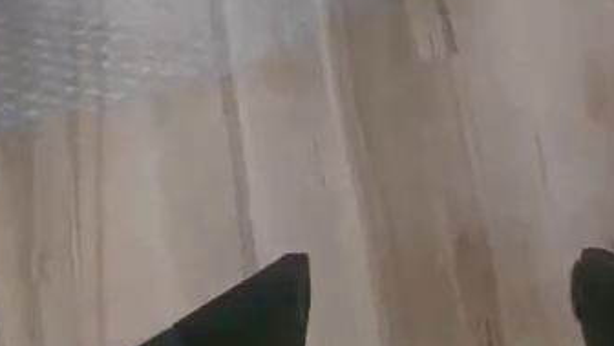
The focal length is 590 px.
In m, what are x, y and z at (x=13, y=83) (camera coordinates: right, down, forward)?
(-0.147, -0.046, 0.322)

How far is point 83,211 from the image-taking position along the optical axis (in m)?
0.301

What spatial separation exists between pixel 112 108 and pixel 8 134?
0.190ft

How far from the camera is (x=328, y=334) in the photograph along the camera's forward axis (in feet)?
0.851

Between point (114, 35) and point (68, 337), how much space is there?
147mm

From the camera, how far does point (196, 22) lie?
0.976 feet

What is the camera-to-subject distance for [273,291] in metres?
0.087

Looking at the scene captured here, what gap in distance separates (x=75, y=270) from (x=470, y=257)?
7.32 inches

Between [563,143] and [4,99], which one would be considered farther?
[4,99]

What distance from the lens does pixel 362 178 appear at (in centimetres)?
26.4

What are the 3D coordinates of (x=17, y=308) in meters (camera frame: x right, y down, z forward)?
(-0.137, 0.065, 0.304)

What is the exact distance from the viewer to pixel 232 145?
284 mm

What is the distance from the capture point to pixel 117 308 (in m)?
0.289

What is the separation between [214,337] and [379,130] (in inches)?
7.93

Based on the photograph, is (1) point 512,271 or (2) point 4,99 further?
(2) point 4,99

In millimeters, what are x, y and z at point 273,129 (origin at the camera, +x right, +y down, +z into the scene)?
(-15, -20, 279)

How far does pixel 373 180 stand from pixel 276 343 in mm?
183

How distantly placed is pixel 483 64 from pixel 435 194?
61 millimetres

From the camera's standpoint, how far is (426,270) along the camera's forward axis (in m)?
0.251

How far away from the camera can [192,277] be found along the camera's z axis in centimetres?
28.0
